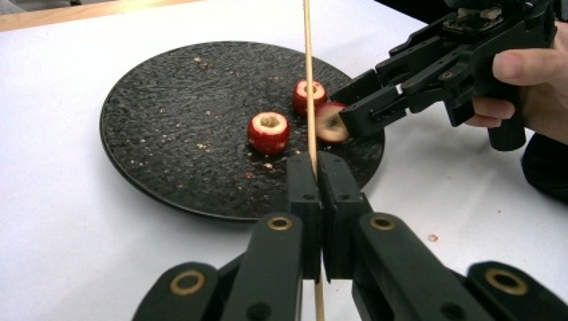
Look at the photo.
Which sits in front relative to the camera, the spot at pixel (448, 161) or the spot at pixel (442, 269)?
spot at pixel (442, 269)
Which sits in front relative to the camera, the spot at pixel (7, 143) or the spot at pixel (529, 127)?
spot at pixel (7, 143)
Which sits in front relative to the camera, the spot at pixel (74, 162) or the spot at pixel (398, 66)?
spot at pixel (74, 162)
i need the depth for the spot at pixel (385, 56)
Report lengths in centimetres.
37.0
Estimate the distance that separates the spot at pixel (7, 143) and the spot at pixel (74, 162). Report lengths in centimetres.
5.0
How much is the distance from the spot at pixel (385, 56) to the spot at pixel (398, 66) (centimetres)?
15.9
